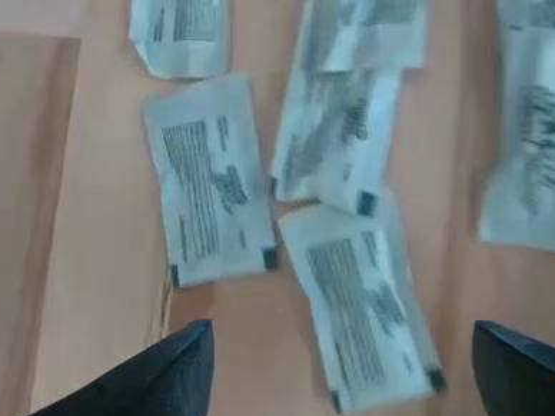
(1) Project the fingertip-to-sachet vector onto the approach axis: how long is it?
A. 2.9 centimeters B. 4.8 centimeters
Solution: A
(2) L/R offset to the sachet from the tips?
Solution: Right by 0.6 centimeters
